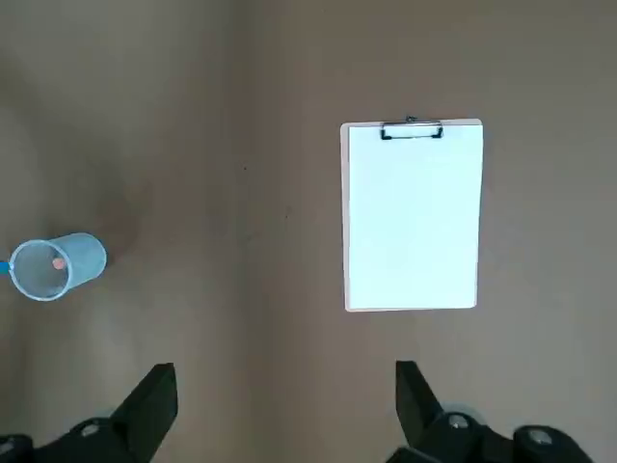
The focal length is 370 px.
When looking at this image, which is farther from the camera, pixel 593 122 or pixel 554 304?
pixel 554 304

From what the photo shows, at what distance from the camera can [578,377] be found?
2.109 feet

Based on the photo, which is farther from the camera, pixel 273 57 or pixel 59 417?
pixel 59 417

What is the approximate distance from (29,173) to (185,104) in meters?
0.283

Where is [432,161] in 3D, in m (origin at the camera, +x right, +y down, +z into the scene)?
(0.195, -0.114, 0.593)

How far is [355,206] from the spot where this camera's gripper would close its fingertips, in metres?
0.467

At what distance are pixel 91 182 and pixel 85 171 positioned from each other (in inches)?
0.80

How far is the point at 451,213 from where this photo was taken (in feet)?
1.985

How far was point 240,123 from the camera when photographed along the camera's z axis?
0.588m

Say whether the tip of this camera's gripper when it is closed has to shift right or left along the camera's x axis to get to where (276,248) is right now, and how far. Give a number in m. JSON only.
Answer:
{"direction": "left", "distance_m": 0.047}

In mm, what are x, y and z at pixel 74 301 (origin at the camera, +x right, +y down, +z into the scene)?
(-404, 117, 636)

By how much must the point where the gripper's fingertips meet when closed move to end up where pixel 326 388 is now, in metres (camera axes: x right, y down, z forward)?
(0.038, 0.217, 0.497)

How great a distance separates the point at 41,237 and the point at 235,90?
1.337 ft

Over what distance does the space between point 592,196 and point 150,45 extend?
0.739 metres

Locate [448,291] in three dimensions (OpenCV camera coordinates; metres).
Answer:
(0.233, 0.098, 0.624)

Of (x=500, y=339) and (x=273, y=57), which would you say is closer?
(x=273, y=57)

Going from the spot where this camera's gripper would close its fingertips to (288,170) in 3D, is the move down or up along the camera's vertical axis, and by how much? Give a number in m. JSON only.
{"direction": "up", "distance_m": 0.155}

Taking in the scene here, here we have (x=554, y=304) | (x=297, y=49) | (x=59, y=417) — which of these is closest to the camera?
(x=297, y=49)

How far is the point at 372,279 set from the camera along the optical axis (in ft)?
2.044

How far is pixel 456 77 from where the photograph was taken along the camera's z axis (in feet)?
1.881

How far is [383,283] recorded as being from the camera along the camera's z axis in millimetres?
624

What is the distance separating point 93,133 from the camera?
0.594 meters

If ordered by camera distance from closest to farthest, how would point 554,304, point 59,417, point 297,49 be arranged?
point 297,49 < point 554,304 < point 59,417

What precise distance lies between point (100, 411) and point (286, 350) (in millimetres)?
357

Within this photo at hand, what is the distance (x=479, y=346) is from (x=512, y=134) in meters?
0.356

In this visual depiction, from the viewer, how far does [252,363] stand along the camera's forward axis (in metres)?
0.648

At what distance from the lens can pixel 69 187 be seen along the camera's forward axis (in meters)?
0.607
